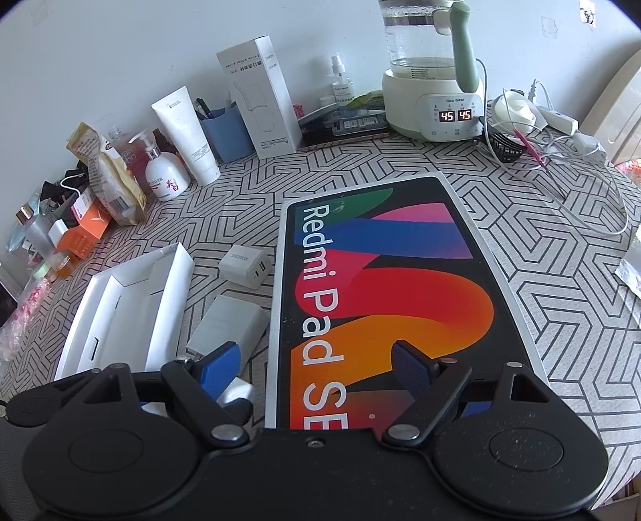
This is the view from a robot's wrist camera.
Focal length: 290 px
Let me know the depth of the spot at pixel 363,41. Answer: 41.8 cm
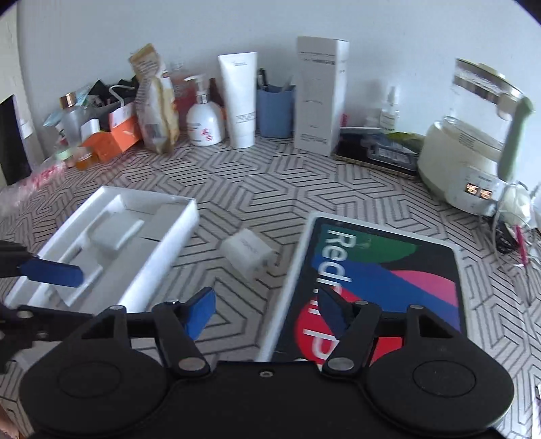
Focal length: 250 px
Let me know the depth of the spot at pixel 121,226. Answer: 25.4 cm
